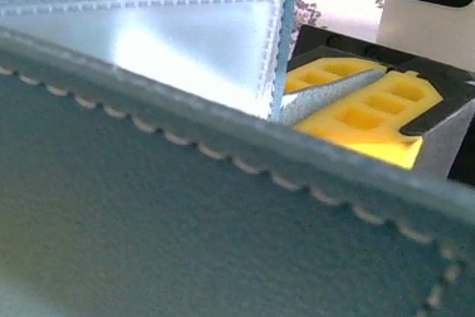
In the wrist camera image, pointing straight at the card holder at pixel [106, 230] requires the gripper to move up.
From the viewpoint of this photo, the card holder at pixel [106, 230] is 2.4 inches away.
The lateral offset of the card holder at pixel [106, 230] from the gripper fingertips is 0.3 inches to the left.
